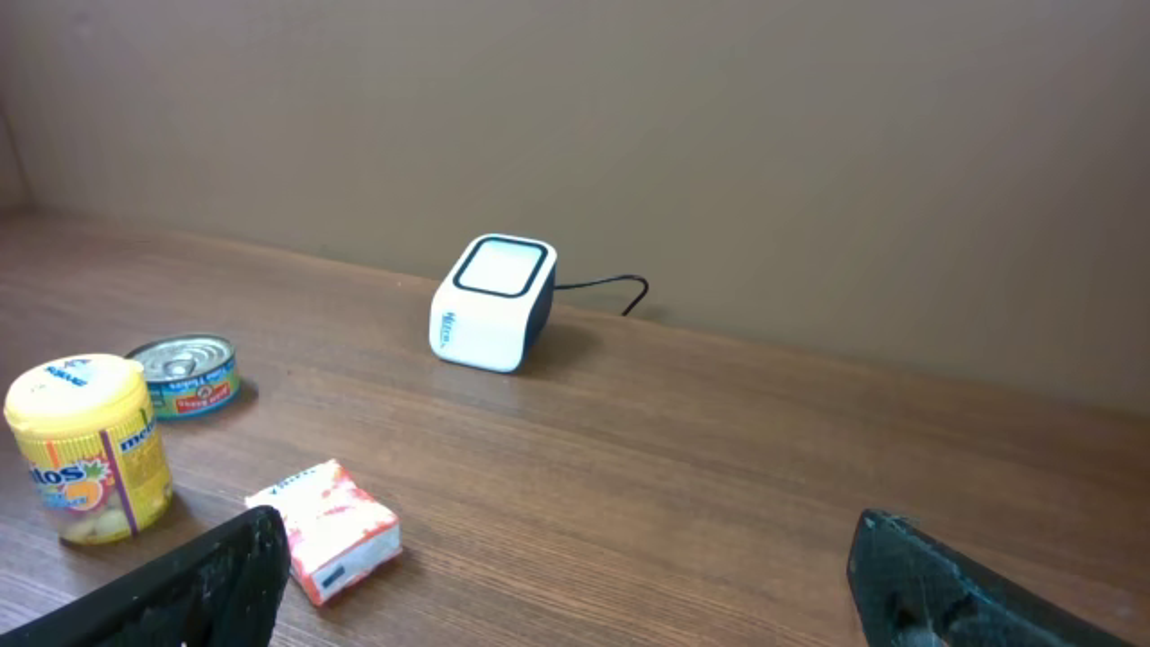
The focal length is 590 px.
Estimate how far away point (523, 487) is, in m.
0.384
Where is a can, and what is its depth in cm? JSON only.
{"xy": [78, 403], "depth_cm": 29.0}
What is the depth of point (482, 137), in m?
0.630
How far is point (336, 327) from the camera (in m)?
0.568
